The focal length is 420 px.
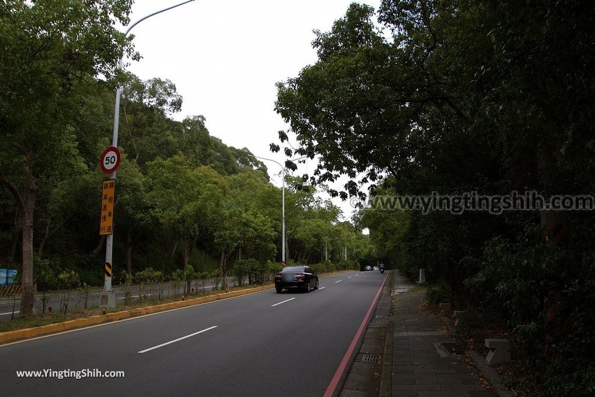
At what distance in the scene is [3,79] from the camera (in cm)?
817

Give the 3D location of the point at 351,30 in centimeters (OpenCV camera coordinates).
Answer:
(133, -412, 1021)

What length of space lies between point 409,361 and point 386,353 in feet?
3.22

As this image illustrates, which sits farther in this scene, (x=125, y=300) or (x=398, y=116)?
(x=125, y=300)

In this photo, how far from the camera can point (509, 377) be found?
5.42 metres

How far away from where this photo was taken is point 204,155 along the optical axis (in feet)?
165

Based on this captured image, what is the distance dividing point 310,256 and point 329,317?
55.2m

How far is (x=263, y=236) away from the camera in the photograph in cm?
2584

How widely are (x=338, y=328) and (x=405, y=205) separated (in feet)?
14.5

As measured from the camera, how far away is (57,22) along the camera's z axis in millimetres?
9672

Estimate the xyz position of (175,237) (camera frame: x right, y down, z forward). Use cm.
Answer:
(-986, 313, 3372)

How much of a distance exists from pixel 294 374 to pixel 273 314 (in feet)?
22.4

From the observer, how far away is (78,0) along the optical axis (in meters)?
10.1

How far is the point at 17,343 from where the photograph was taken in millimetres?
8383

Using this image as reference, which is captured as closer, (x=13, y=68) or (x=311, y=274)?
(x=13, y=68)

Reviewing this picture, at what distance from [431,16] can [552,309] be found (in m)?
7.29

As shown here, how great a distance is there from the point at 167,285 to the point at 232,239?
6.42 meters

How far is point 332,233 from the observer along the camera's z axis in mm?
48406

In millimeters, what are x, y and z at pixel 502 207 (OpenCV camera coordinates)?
(3526, 155, 7148)

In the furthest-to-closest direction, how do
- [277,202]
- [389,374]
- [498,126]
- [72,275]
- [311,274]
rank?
[277,202], [311,274], [72,275], [389,374], [498,126]

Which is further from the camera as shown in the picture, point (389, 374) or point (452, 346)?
point (452, 346)

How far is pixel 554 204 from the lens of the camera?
16.9 feet

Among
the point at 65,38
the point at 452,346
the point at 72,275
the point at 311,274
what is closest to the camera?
the point at 452,346
